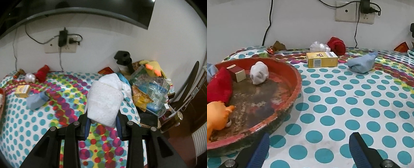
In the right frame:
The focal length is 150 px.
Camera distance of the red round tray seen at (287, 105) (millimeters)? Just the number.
204
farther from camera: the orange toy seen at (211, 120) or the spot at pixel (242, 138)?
orange toy seen at (211, 120)
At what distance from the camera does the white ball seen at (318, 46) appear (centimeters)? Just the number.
49.1
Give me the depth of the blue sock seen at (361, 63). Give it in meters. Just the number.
0.363
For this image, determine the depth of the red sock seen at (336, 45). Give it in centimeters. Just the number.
49.7
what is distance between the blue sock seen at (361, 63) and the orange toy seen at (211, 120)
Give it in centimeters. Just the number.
35.1
